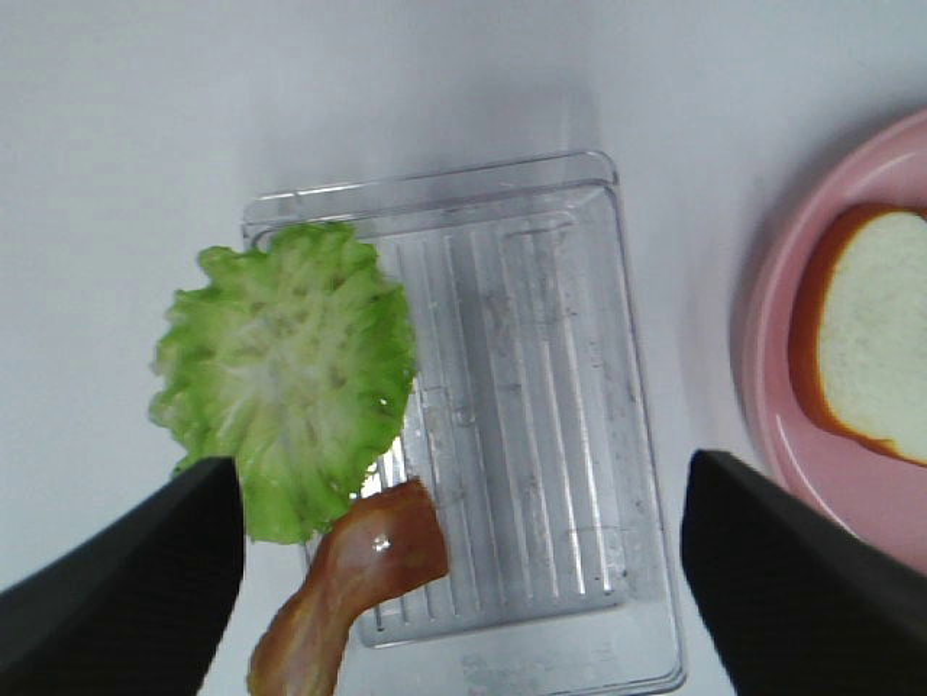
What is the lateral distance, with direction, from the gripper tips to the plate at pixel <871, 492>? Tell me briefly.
My estimate is 17.8 centimeters to the right.
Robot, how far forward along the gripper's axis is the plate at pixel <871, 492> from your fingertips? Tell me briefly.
Estimated 15.8 centimeters.
